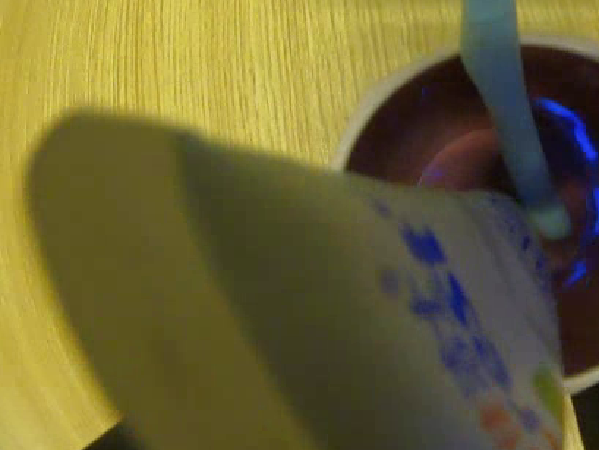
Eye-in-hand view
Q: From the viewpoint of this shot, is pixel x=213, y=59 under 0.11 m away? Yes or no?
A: no
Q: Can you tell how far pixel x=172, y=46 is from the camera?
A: 27.2 cm
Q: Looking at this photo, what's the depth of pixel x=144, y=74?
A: 28.1 cm
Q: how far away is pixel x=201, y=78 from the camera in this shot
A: 26.7 cm
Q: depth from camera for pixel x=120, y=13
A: 28.5 cm
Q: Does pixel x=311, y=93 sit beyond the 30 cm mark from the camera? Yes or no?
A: no
